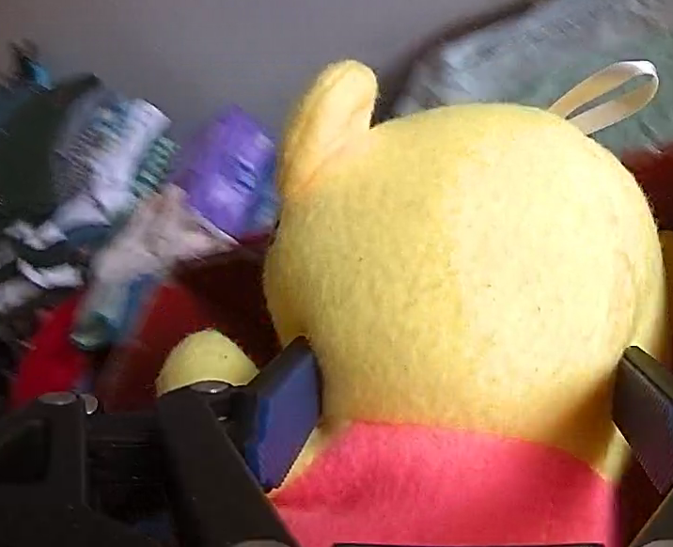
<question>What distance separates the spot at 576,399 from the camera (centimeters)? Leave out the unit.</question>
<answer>12</answer>
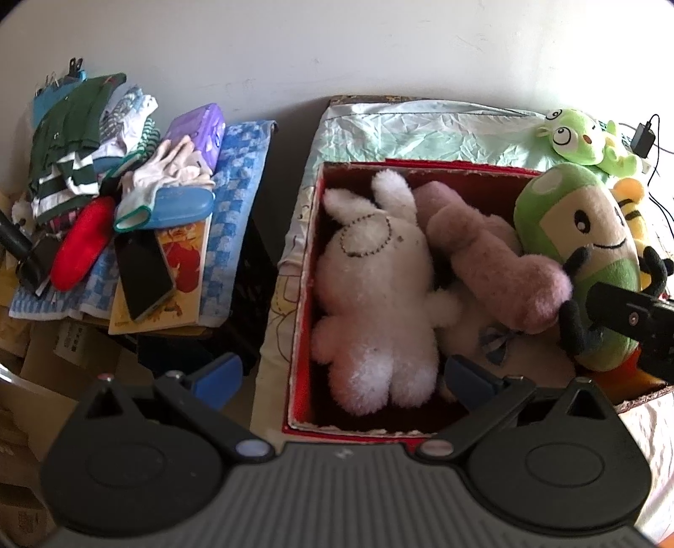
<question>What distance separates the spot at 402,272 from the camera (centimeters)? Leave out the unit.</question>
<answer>17</answer>
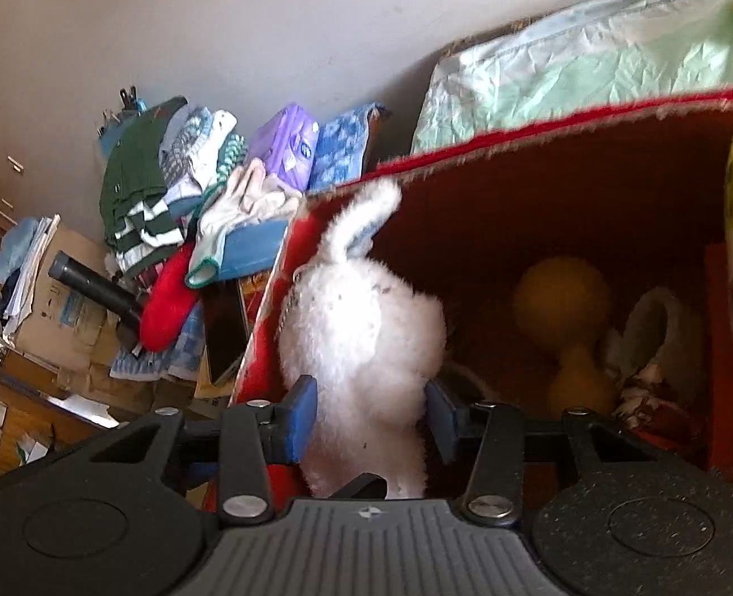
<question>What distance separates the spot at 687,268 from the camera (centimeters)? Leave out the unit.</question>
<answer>17</answer>
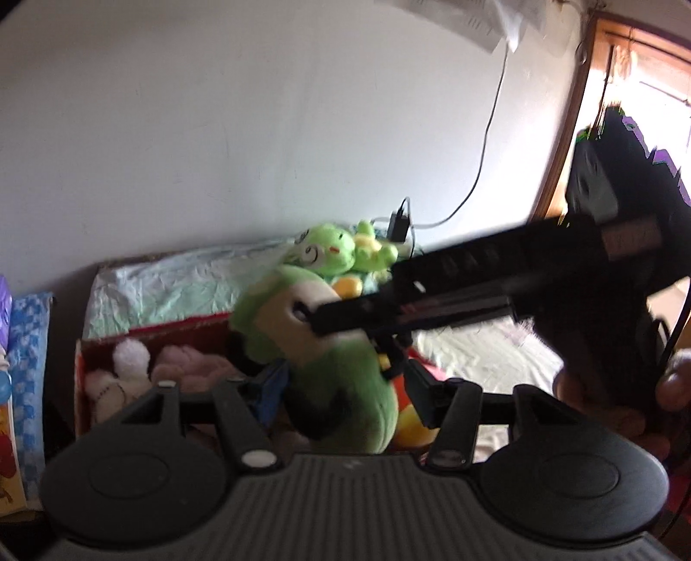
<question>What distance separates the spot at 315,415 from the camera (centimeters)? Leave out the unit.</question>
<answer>15</answer>
